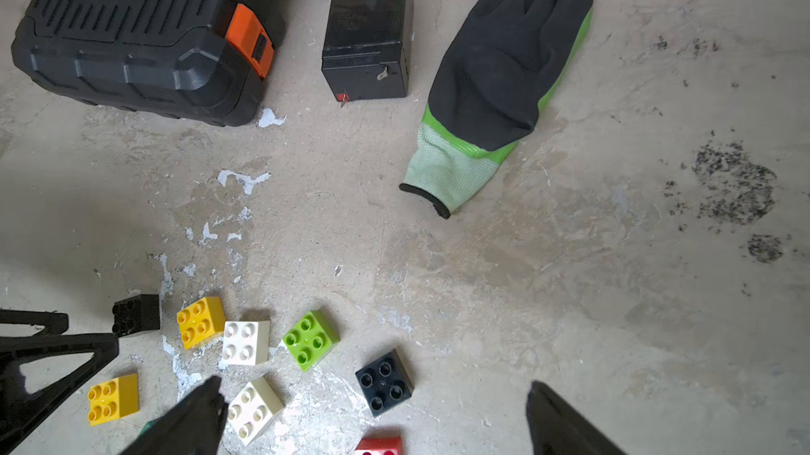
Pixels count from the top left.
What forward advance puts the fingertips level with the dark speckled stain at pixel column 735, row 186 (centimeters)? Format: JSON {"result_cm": 14.9}
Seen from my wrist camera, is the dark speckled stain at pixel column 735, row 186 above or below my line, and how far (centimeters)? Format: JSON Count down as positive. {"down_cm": -1.0}
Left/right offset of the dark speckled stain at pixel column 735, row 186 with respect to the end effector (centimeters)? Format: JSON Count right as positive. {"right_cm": 25.9}
